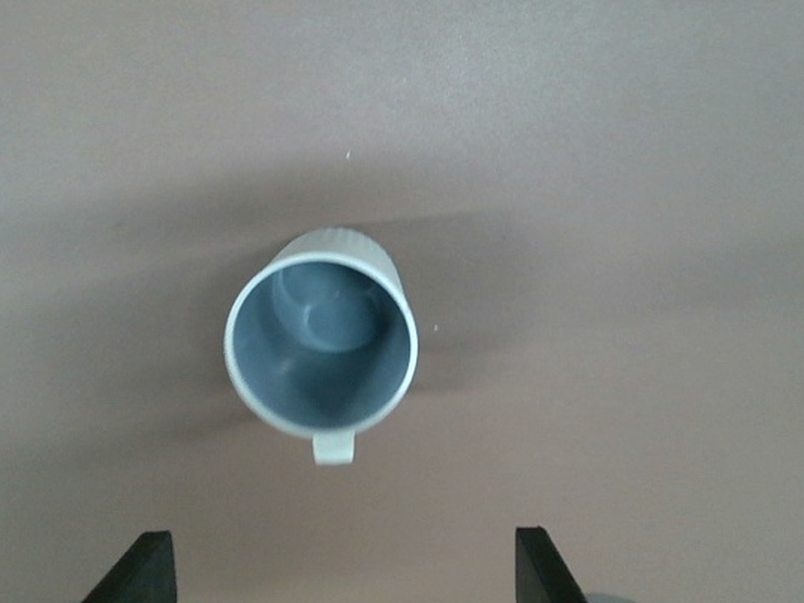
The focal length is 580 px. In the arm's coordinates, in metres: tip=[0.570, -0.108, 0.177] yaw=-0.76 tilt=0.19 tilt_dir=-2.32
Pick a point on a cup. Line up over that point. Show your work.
Cup: pixel (319, 328)
Spot straight below the gripper: (363, 331)
Offset right in the image ~ -0.026 m
Offset up in the image ~ 0.003 m
Image right, in the arm's axes = (cos(yaw), sin(yaw)) = (cos(-0.76), sin(-0.76)) = (0.725, -0.689)
Image up, in the arm's axes = (-sin(yaw), cos(yaw)) = (0.689, 0.725)
Move = offset right * image right + offset up * image up = -0.026 * (0.725, -0.689) + 0.003 * (0.689, 0.725) = (-0.017, 0.020) m
Goal = tip + move = (0.570, -0.108) + (-0.017, 0.020) = (0.553, -0.088) m
Distance to move = sqrt((-0.017)**2 + 0.020**2) = 0.026 m
Lined up before the move (within 0.02 m)? 0.026 >= 0.02, so no
